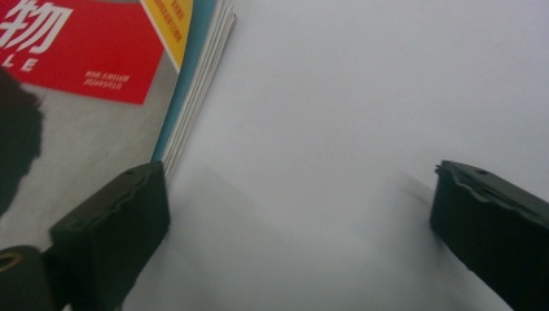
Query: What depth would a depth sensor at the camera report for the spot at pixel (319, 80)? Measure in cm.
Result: roughly 12.0 cm
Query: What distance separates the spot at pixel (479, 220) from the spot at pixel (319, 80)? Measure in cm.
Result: roughly 7.7 cm
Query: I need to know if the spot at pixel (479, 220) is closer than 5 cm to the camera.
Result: no
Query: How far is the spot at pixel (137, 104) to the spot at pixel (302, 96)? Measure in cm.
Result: roughly 6.7 cm
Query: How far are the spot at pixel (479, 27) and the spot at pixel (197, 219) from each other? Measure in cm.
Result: roughly 15.3 cm
